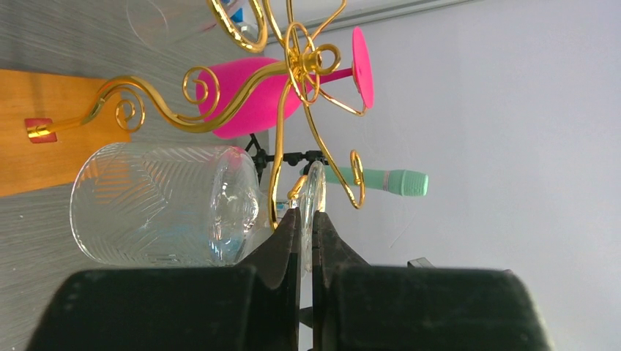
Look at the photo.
By how much does the camera's distance to point (505, 42) exceed its distance to point (363, 325)? Measure in centimetres. Roughly is fine. -> 69
depth from camera for point (18, 188)
Measure in centimetres. Roughly is fine. -> 31
Need the farther of point (527, 153) and point (56, 96) from the camera. -> point (527, 153)
Along the viewing direction, how far away is point (556, 91)? Measure in centimetres. Roughly is fine. -> 69
What's the depth of point (567, 148) in this frame? Measure in centimetres. Roughly is fine. -> 69
I need the actual distance from point (527, 153) to point (363, 325), not the on-screen one. Measure in centimetres. Roughly is fine. -> 84
how far away is point (56, 96) from point (567, 148)
Measure in centimetres. Roughly is fine. -> 92
